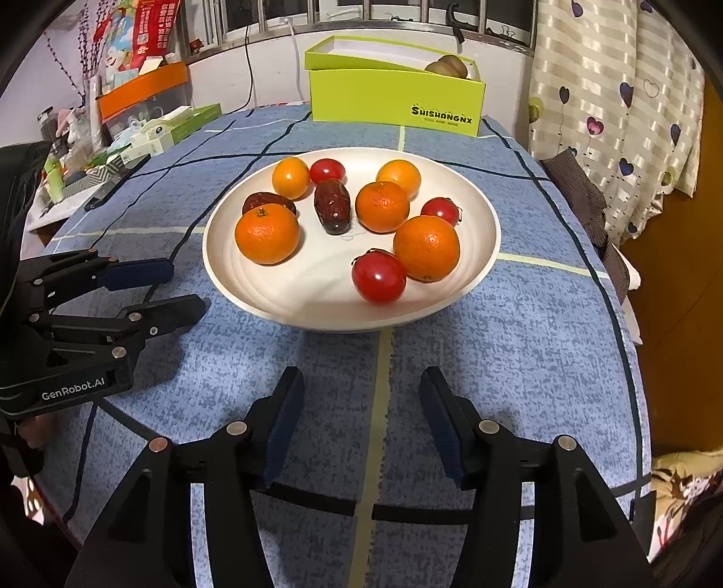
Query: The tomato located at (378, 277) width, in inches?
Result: Close to 1.0 in.
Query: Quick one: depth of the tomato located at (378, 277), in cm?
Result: Its depth is about 13.4 cm.
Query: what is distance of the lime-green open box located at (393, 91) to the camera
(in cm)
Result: It's 32.3 cm away.
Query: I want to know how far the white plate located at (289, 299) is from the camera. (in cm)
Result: The camera is 15.0 cm from the white plate located at (289, 299).
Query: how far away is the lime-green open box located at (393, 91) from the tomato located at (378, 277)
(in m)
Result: They're about 0.359 m apart.
